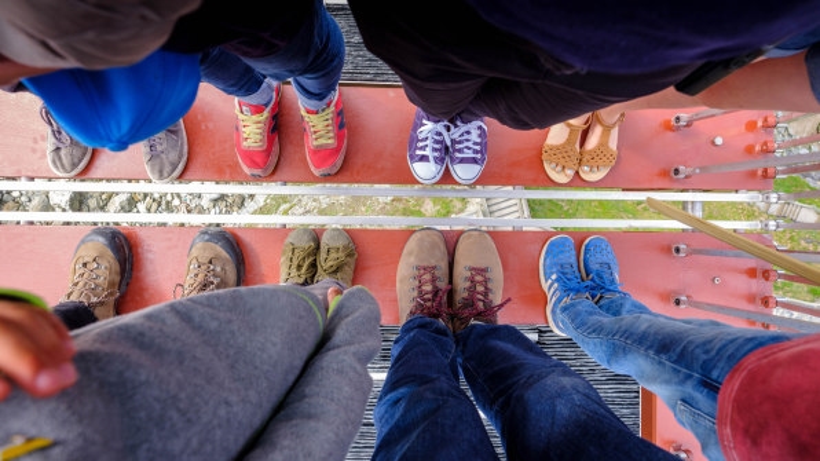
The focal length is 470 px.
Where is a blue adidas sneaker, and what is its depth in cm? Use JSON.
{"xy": [600, 269], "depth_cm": 115.2}
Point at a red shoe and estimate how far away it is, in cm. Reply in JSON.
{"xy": [257, 135], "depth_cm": 108.3}
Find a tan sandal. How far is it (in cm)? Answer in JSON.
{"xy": [599, 152], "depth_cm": 112.7}
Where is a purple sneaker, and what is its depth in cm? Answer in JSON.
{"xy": [428, 147], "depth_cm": 111.8}
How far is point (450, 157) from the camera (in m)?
1.144
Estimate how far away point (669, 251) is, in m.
1.200
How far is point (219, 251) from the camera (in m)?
1.114
